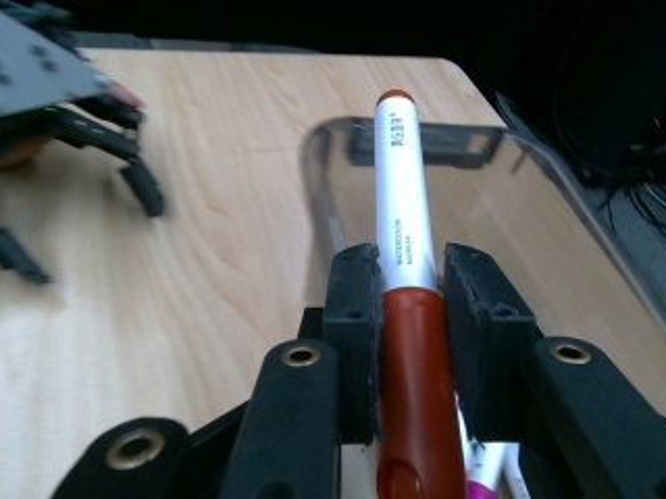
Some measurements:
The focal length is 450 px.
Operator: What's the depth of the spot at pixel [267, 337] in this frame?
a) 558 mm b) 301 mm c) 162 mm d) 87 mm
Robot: b)
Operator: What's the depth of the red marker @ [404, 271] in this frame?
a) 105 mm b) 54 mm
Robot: a)
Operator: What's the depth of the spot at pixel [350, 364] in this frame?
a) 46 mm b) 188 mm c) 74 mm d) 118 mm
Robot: c)
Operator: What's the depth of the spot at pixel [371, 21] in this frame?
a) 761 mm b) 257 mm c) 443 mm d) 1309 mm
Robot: d)
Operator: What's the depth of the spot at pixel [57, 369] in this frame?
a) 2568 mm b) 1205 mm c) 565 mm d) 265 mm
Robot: d)
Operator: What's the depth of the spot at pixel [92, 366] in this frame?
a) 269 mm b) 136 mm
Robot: a)
